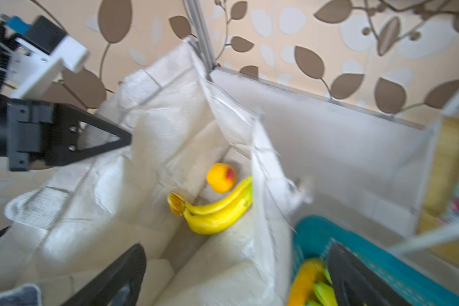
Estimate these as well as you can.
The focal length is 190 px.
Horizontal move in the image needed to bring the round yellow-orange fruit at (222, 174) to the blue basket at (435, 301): right.
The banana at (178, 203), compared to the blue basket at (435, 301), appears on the left side in the image.
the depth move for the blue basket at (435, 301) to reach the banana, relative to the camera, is farther
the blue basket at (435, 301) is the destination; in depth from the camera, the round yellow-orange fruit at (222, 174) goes closer
